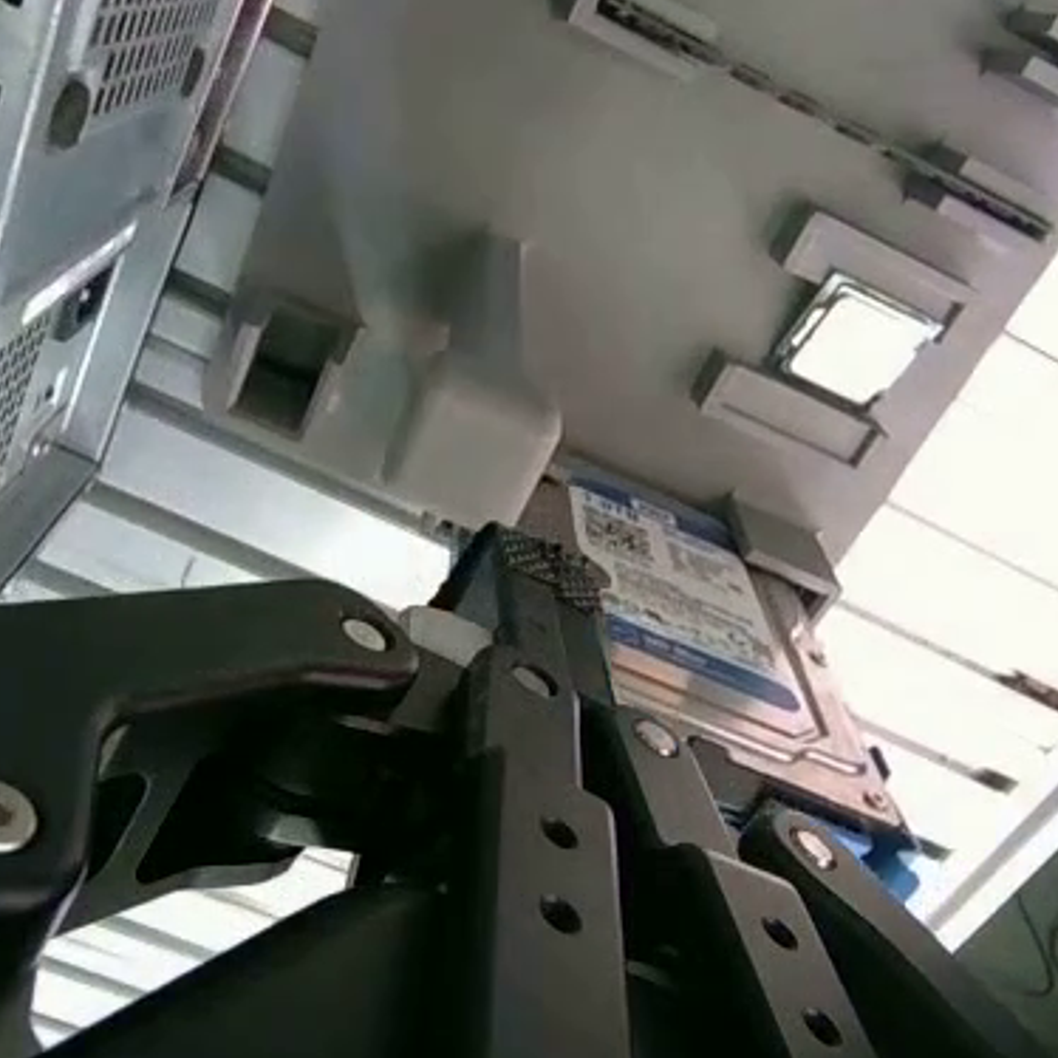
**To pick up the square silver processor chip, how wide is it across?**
3.7 centimeters

